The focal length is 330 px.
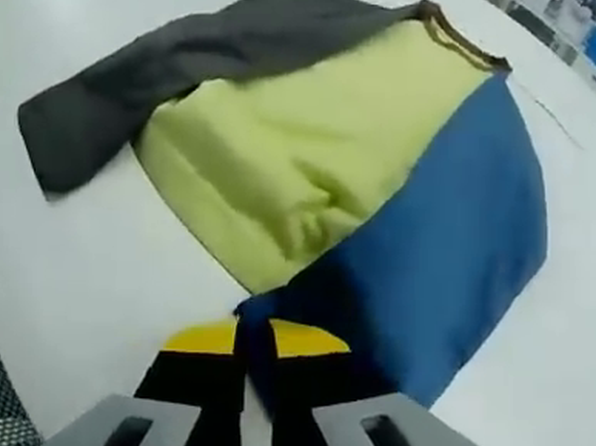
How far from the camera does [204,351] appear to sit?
0.087m

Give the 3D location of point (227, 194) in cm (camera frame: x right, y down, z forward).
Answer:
(-3.1, -1.2, 14.1)

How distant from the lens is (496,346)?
5.72 inches

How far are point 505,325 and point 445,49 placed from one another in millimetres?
305

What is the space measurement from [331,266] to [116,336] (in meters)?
0.086

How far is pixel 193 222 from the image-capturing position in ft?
0.452

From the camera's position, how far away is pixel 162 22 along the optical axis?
22.0cm

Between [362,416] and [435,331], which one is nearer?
[362,416]

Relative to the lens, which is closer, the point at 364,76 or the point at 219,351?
the point at 219,351

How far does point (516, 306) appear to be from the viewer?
0.161 metres

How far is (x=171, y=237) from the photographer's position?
0.443 ft

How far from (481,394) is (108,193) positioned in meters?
0.211

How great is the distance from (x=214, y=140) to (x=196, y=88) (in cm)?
4.2

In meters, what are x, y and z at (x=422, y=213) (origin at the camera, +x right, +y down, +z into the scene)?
(0.051, -0.003, 0.125)

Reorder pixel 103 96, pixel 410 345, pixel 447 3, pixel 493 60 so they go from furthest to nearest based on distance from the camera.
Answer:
pixel 447 3 > pixel 493 60 > pixel 103 96 > pixel 410 345

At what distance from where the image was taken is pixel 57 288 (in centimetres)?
10.8

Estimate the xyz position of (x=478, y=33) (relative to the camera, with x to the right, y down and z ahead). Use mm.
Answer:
(321, -303, 424)

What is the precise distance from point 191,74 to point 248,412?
0.171 m

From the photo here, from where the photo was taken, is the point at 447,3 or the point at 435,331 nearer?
the point at 435,331

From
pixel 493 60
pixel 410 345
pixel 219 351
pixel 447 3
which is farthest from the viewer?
pixel 447 3

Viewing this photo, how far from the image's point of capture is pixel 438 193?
13.6 centimetres

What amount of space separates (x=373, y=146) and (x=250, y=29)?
12.3 centimetres

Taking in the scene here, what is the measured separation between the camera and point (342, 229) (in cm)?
13.8
